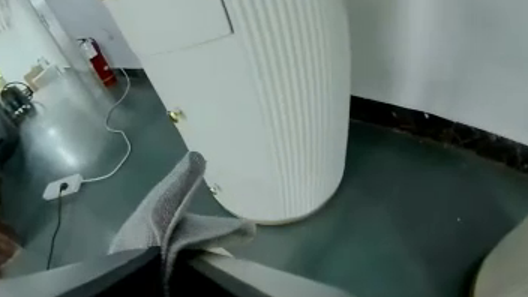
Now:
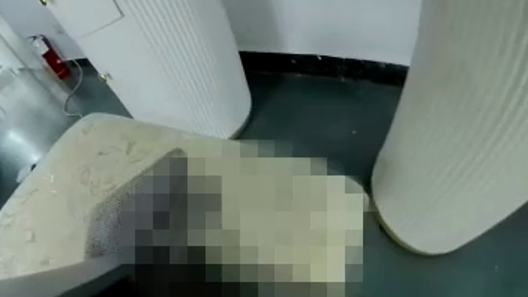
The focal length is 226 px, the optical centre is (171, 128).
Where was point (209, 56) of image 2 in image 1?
[324, 107]
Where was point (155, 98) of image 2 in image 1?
[232, 154]
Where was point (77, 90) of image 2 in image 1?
[123, 101]
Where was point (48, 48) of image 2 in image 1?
[97, 53]
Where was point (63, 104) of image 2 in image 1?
[106, 114]
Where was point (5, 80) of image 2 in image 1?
[50, 76]
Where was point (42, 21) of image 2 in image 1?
[94, 23]
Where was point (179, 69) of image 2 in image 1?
[280, 123]
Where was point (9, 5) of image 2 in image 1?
[61, 2]
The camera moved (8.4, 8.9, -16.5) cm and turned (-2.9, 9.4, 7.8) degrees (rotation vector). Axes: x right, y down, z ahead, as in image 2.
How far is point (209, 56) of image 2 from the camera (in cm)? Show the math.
Match in image 1: (324, 107)
Lens distortion: too large to triangulate
Depth by eye: about 50.1 cm
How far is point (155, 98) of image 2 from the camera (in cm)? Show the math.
Match in image 1: (232, 154)
Lens distortion: small
With the camera's turn undone = (232, 154) rotated by (2.9, -9.4, -7.8) degrees = (196, 136)
Parallax in x = 196 - 155 = 41 px
Pixels from centre = 196 - 171 = 25 px
Depth = (focal length * move right - pixels from centre * move ahead) / parallax = (226 * 8.4 - 25 * (-16.5)) / 41 = (1898.4 - (-412.5)) / 41 = 2310.9 / 41 = 56.4 cm
